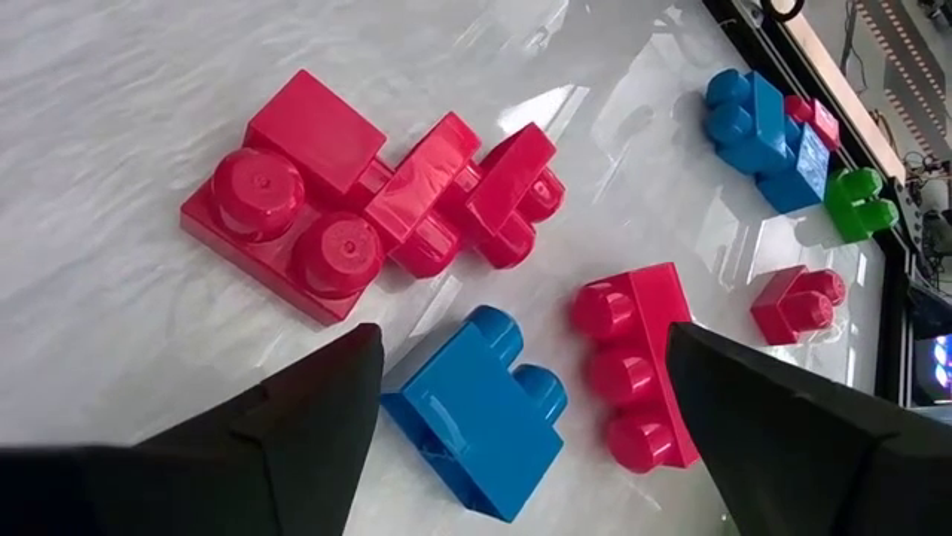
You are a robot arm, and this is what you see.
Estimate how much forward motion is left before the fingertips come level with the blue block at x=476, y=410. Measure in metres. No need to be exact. 0.05
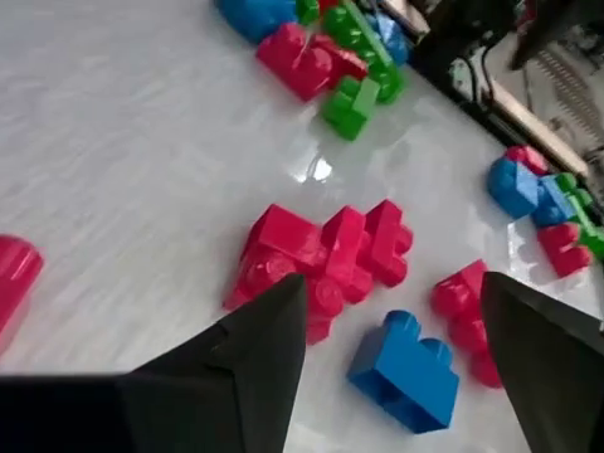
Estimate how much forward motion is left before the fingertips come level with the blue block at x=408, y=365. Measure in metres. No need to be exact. 0.11
